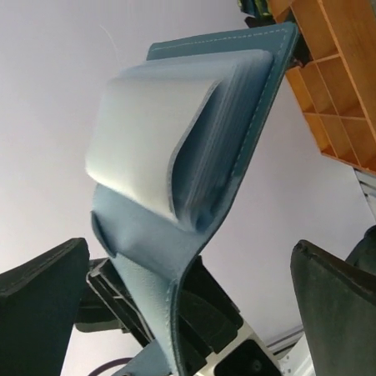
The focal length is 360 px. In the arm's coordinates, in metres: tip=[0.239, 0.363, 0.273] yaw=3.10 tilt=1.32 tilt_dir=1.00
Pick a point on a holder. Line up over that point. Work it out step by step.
Holder: pixel (195, 167)
Going straight down, the gripper lands at: (186, 248)
Error right in the picture ≈ -0.030 m, after correcting for the viewing angle (in raw pixels, the point is right of the landing spot)
Error up in the picture ≈ 0.011 m
Picture right, in the arm's axes = (cos(yaw), sin(yaw)) = (cos(3.10), sin(3.10)) = (-0.999, 0.042)
Picture up, in the arm's axes = (-sin(yaw), cos(yaw)) = (-0.042, -0.999)
Move = error right × picture right + error up × picture up = -0.030 × (-0.999, 0.042) + 0.011 × (-0.042, -0.999) = (0.030, -0.012) m
Goal = tip + move = (0.239, 0.363) + (0.030, -0.012) = (0.269, 0.351) m
Distance to move = √(0.030² + (-0.012)²) = 0.032 m
Lined up before the move (within 0.02 m)? 0.032 ≥ 0.02, so no
